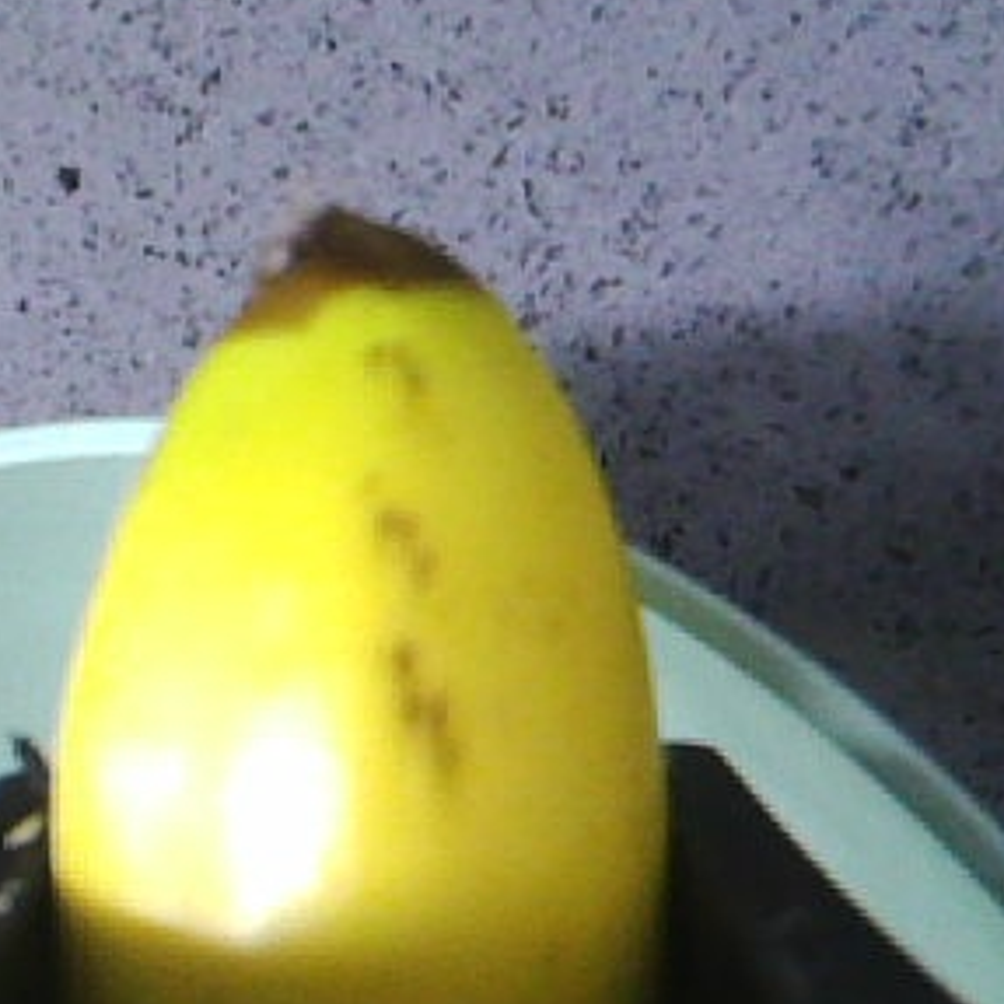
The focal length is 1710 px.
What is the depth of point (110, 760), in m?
0.10
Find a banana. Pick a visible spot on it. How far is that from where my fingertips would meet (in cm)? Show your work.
Where the fingertips would meet: at (331, 886), depth: about 11.7 cm
Banana: at (358, 774), depth: about 8.9 cm
Ahead = object depth - fingertip depth = 8.9 - 11.7 = -2.8 cm
Right of the fingertips: about 0.1 cm
Down from the fingertips: about -1.3 cm
Straight-line distance = sqrt(ahead^2 + right^2 + down^2) = sqrt((-2.8)^2 + 0.1^2 + (-1.3)^2) = 3.1 cm
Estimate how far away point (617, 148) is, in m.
0.25
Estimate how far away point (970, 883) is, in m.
0.12
